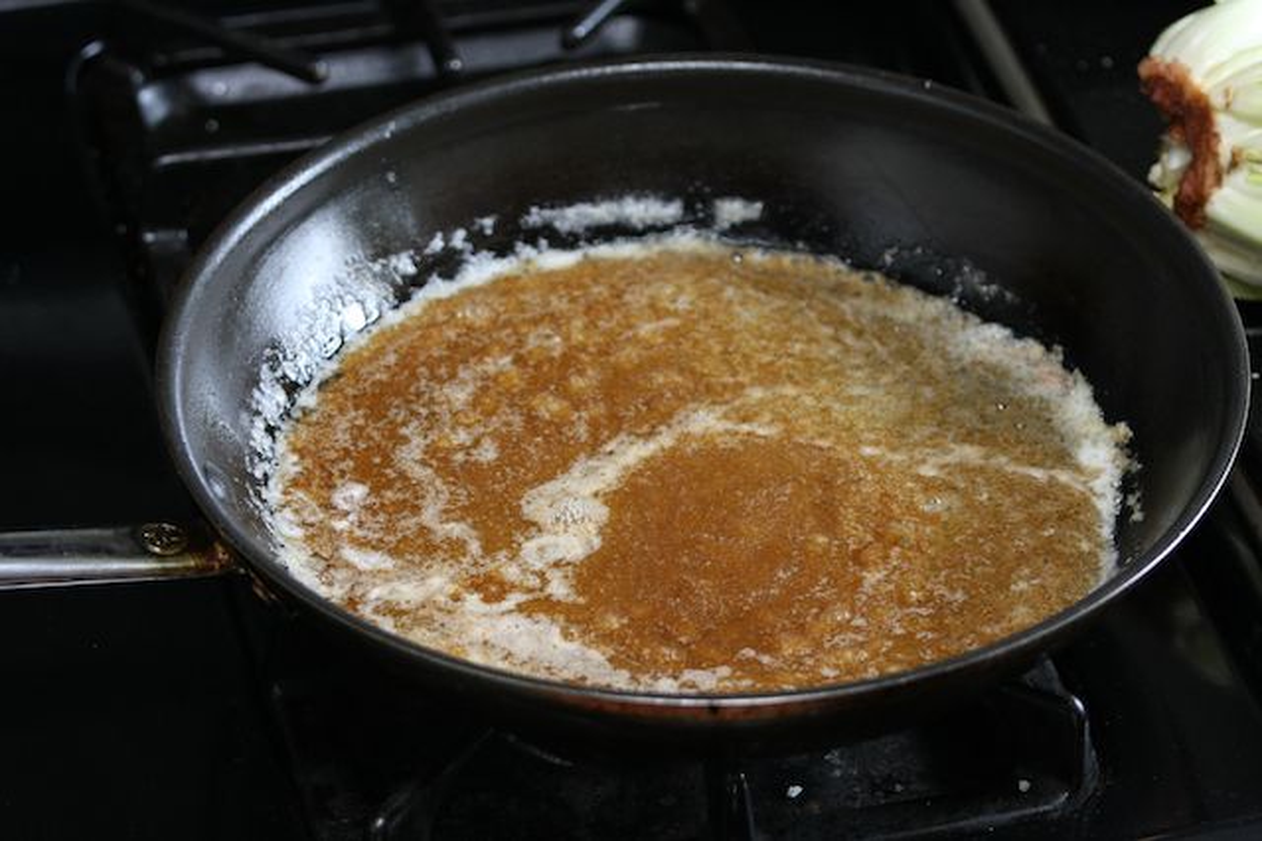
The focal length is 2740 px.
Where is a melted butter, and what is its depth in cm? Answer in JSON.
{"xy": [698, 474], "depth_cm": 68.4}
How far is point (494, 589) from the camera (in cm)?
65.4
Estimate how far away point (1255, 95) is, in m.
0.721
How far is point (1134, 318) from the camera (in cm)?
69.7
